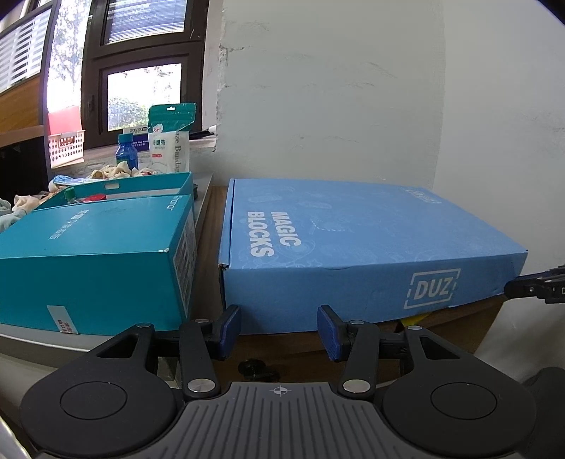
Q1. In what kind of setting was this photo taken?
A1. An indoor room beside a window

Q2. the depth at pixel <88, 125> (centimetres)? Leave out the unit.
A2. 113.1

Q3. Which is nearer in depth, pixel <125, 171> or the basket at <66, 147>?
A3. pixel <125, 171>

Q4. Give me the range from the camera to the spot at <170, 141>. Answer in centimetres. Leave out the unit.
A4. 40.5

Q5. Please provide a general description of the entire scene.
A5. A black two-fingered gripper faces a large blue box and a teal box in a room with pale walls. Behind the teal box are various household items, including a light-coloured basket and some packages, near a dark-framed window. Part of another black device is visible at the right edge.

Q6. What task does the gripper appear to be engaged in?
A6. The gripper appears to be positioned to handle the boxes in front of it.

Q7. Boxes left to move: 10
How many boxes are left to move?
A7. There are 10 boxes left to move.

